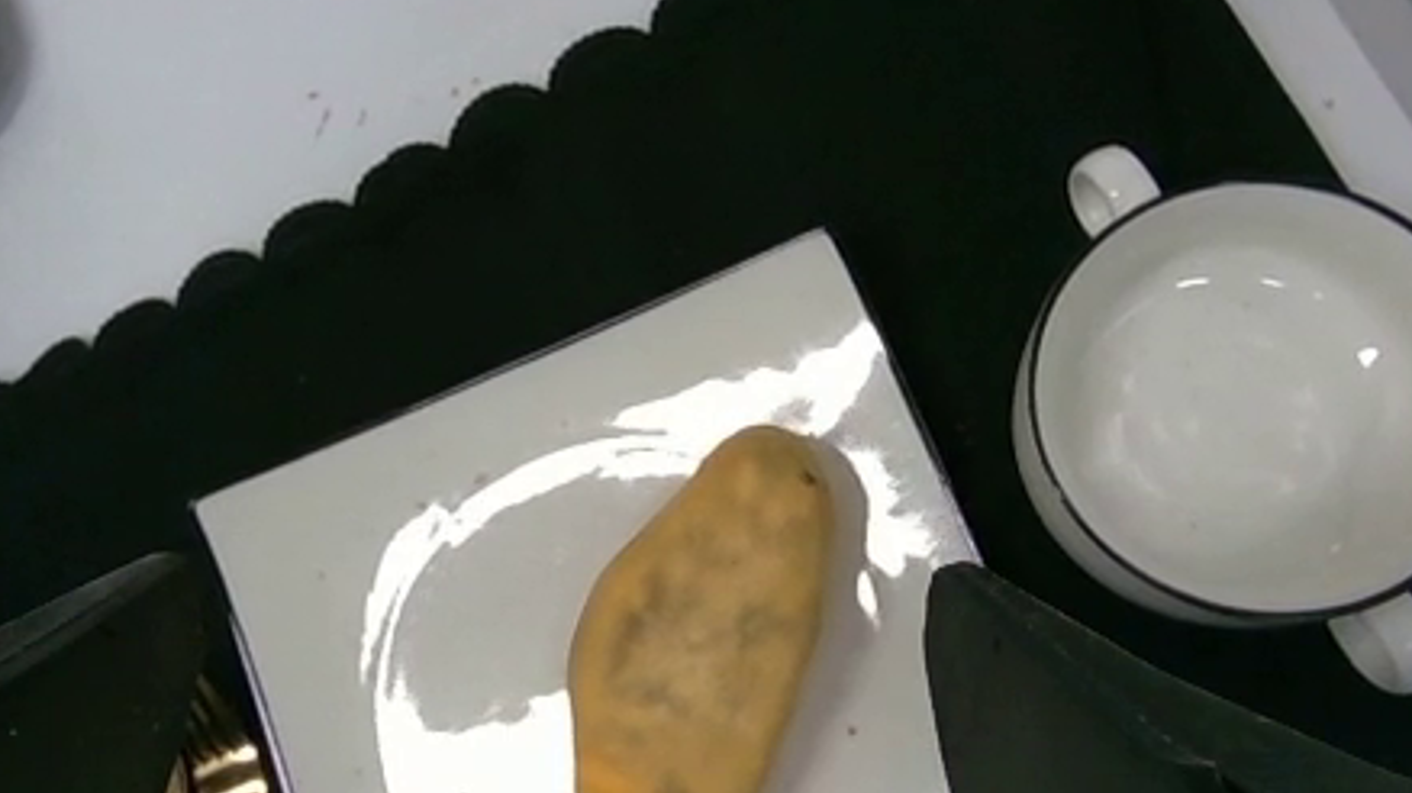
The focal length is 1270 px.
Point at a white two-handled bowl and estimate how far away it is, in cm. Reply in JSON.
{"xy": [1268, 381], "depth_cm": 32.7}
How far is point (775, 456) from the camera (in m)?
0.32
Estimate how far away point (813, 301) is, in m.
0.35
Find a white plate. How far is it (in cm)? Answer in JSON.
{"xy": [407, 568], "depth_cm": 38.1}
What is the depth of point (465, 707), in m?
0.37
